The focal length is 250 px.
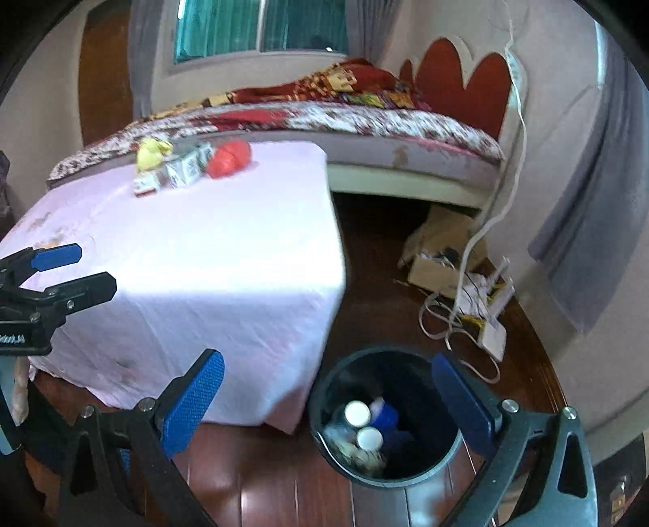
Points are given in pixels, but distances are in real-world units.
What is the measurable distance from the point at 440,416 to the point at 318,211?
0.395 metres

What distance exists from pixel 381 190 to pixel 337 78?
0.962 metres

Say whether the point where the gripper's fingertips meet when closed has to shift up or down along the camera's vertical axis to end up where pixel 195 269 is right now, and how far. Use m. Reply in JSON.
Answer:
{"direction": "up", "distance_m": 0.046}

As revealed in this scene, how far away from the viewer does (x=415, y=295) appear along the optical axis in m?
0.834

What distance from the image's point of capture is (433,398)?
385mm

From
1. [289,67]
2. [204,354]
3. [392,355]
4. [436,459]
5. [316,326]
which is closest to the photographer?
[204,354]

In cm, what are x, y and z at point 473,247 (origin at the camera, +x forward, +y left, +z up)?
(81.4, -55.1, 12.3)

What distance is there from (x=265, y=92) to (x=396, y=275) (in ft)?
4.725

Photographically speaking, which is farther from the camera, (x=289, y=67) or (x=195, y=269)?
(x=289, y=67)

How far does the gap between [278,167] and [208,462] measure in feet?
2.134

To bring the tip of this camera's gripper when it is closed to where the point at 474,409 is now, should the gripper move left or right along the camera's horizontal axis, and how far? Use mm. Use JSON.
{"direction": "right", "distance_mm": 49}

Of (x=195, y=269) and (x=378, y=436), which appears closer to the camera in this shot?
(x=195, y=269)

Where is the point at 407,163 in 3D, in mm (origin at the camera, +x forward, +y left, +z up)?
(715, -262, 378)

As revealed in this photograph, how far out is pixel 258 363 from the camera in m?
0.289

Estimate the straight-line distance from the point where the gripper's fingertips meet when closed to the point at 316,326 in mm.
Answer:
124

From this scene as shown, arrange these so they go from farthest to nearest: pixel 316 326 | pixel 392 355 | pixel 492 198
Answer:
1. pixel 492 198
2. pixel 392 355
3. pixel 316 326

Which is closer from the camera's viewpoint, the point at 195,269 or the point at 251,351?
the point at 195,269

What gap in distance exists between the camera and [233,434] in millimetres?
465

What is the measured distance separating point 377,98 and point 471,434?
60.51 inches

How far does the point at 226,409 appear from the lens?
388mm

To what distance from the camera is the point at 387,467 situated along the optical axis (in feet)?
1.233

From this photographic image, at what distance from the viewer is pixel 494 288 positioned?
82.3 centimetres

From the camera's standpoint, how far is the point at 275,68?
57.25 inches

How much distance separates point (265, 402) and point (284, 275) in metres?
0.251

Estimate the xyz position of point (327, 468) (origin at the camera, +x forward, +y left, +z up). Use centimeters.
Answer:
(43.1, -0.1, -41.2)

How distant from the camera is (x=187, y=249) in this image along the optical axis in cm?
24.0

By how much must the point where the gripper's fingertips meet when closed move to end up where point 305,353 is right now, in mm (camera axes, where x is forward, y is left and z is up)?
(153, 26, -49)
